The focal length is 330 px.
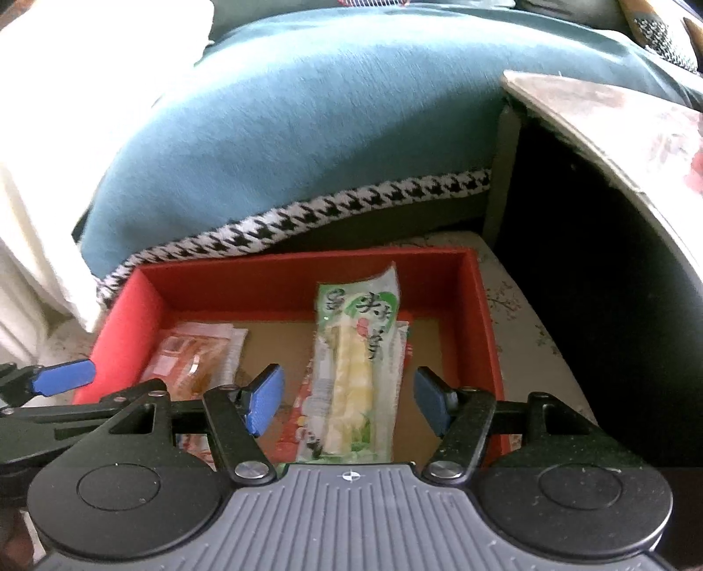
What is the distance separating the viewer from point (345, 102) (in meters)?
0.194

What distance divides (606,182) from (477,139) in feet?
0.404

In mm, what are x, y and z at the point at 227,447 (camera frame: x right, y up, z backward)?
(-27, -33, -62)

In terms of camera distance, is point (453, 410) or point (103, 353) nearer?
point (453, 410)

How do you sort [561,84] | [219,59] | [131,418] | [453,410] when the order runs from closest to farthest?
[131,418]
[453,410]
[561,84]
[219,59]

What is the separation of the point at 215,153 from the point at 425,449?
0.247 metres

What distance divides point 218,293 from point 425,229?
19.1cm

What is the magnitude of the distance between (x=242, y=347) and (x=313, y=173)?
150 mm

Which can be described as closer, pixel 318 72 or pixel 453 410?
pixel 453 410

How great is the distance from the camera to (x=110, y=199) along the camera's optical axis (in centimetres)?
20.4

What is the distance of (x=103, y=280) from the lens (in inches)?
9.41

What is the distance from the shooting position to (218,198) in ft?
0.688

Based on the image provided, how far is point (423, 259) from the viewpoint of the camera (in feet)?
0.729

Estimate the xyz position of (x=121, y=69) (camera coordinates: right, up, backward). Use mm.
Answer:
(-247, 246, -222)

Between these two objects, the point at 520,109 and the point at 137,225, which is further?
the point at 137,225

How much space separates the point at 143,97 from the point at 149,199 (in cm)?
17.7

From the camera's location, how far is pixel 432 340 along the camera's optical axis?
0.249 m

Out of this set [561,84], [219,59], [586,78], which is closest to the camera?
[561,84]

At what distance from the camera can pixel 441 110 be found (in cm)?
20.1

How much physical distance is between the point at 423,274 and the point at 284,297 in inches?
4.32

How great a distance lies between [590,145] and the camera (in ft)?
0.401

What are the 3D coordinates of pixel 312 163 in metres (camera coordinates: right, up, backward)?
(-0.027, 0.092, -0.211)

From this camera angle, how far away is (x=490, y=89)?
0.628 feet
